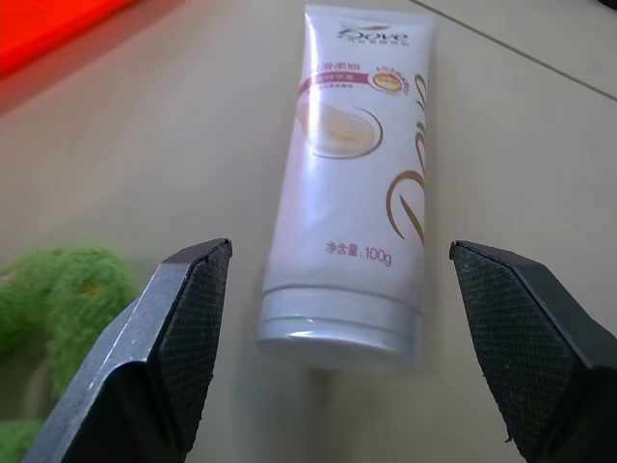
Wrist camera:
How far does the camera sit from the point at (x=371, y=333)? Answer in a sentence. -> The camera's distance to the point at (x=371, y=333) comes out to 9.1 centimetres.
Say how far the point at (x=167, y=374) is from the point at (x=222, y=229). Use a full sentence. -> In the real scene, the point at (x=167, y=374) and the point at (x=222, y=229) are separated by 7.4 centimetres, point to point.
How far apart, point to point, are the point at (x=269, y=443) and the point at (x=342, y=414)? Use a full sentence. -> The straight-line distance between the point at (x=269, y=443) and the point at (x=342, y=414) is 2.1 centimetres.
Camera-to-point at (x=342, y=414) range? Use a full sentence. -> In camera coordinates, the point at (x=342, y=414) has a depth of 10.4 centimetres.
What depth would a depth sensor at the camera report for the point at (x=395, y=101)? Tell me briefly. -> The point at (x=395, y=101) sits 13.7 centimetres from the camera.
